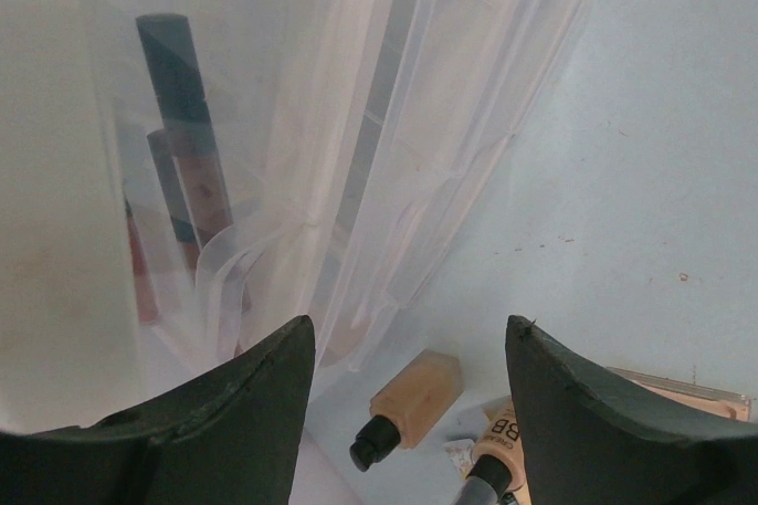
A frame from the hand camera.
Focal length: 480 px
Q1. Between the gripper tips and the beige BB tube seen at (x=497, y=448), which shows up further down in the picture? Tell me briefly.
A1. The beige BB tube seen at (x=497, y=448) is further down in the picture.

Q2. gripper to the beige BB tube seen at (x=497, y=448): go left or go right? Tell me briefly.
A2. Right, no doubt.

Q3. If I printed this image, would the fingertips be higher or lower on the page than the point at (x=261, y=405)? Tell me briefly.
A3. The fingertips are higher in the image.

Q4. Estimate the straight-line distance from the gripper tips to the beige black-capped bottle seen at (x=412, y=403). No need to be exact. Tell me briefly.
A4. I'd put it at 178mm.

